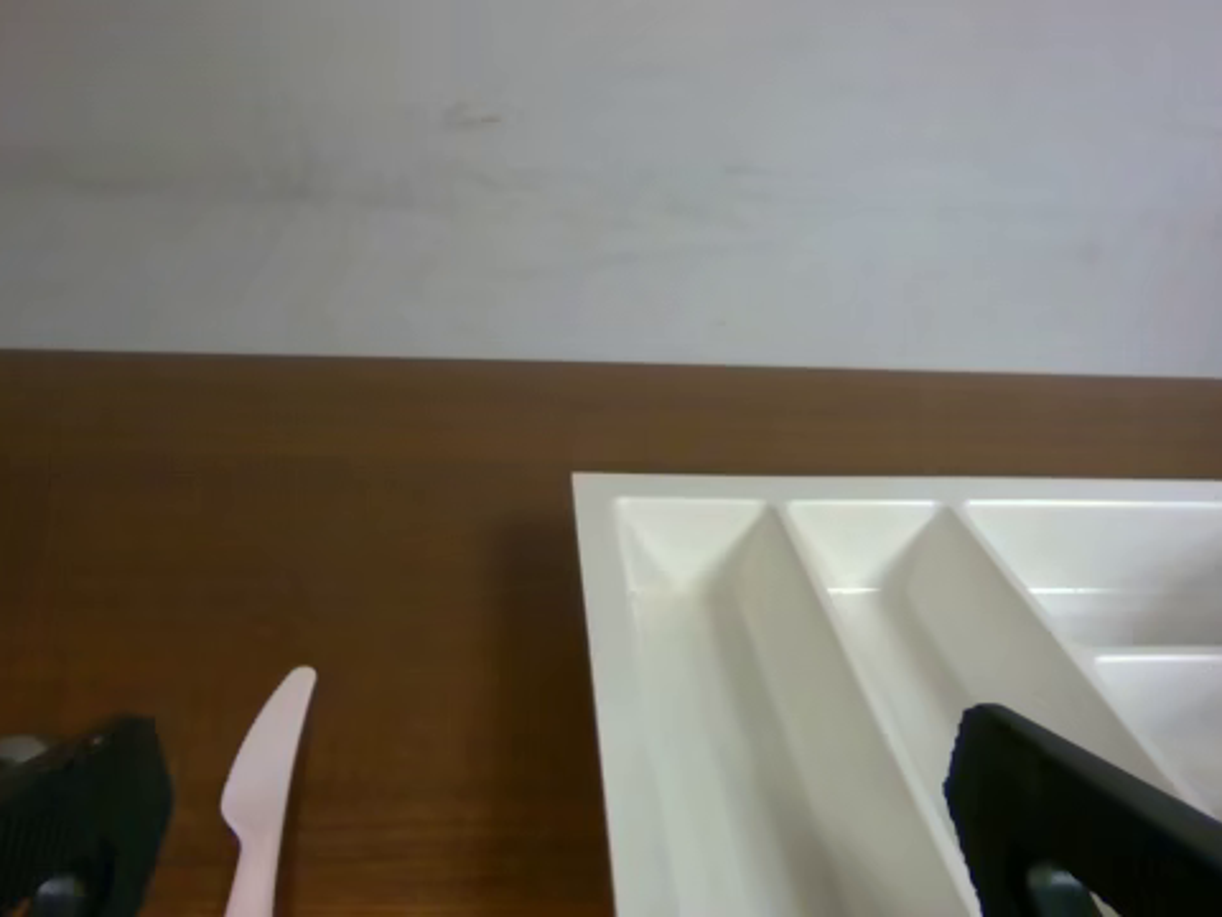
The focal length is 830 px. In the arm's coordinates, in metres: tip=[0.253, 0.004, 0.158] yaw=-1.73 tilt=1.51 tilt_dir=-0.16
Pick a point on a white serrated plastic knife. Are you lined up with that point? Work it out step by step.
White serrated plastic knife: pixel (260, 778)
Where the gripper would land if lowered vertically: below the picture
Gap right in the picture ~ -0.099 m
Gap up in the picture ~ 0.130 m
Picture right, in the arm's axes = (cos(yaw), sin(yaw)) = (cos(-1.73), sin(-1.73)) = (-0.159, -0.987)
Picture up, in the arm's axes = (-sin(yaw), cos(yaw)) = (0.987, -0.159)
Move = gap right * picture right + gap up * picture up = -0.099 * (-0.159, -0.987) + 0.130 * (0.987, -0.159) = (0.144, 0.077) m
New position = tip + move = (0.253, 0.004) + (0.144, 0.077) = (0.397, 0.081) m
Distance to move = sqrt(0.144**2 + 0.077**2) = 0.163 m
Lined up (within 0.02 m)? 0.163 >= 0.02, so no
